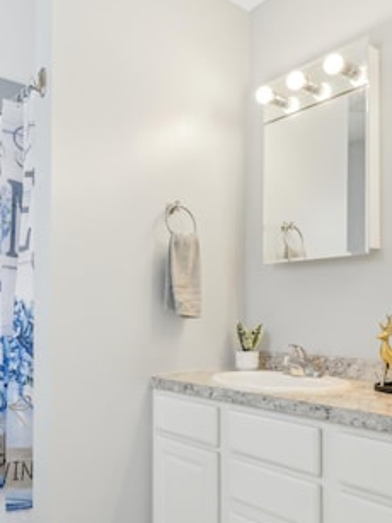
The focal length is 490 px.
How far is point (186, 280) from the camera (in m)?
1.904
